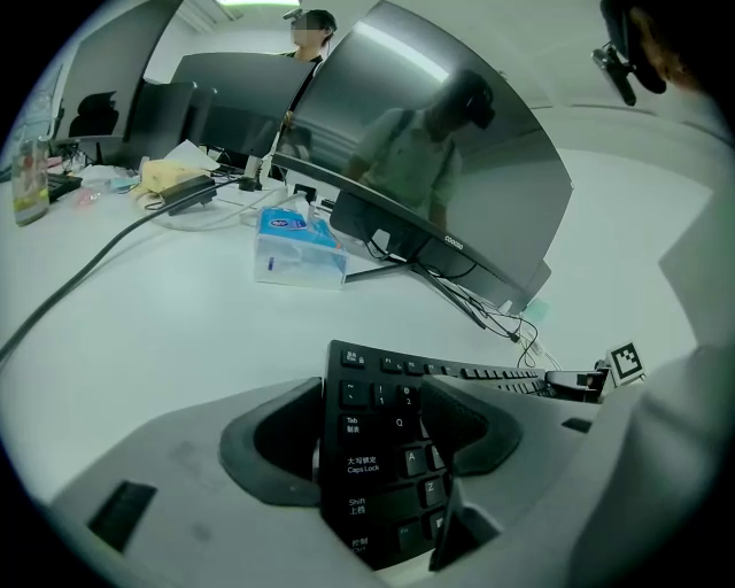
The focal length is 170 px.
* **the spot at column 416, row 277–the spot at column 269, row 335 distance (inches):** 12.8
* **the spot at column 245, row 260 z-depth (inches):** 6.8
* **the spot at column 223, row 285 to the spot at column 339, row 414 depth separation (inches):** 1.5
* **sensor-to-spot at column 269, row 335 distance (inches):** 4.8
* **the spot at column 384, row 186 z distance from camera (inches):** 8.5
